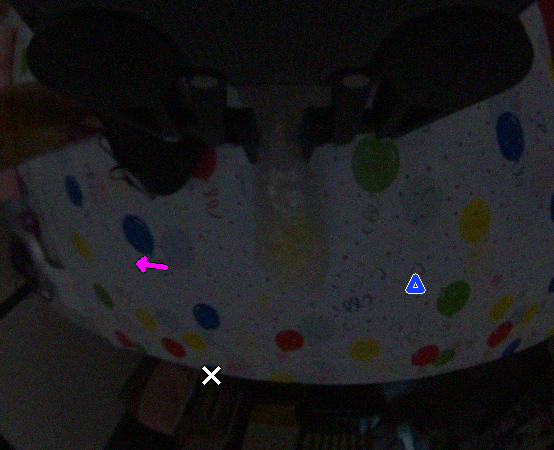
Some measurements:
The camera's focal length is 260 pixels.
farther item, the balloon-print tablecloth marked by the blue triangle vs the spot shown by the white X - The spot shown by the white X
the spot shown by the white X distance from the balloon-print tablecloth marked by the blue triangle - 78.8 cm
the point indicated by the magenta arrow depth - 28.3 cm
